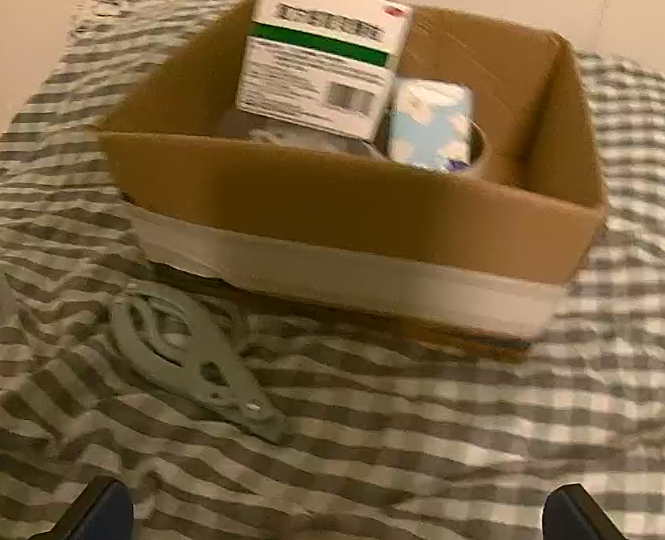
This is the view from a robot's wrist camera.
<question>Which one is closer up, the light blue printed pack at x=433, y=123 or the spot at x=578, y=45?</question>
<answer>light blue printed pack at x=433, y=123</answer>
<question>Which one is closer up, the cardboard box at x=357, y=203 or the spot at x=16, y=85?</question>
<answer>cardboard box at x=357, y=203</answer>
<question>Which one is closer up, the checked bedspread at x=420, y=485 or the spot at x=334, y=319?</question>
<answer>checked bedspread at x=420, y=485</answer>
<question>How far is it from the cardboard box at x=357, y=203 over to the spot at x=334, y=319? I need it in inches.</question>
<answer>3.3</answer>
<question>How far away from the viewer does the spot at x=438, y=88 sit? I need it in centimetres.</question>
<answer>29.8</answer>
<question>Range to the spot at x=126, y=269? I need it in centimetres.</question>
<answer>26.3</answer>
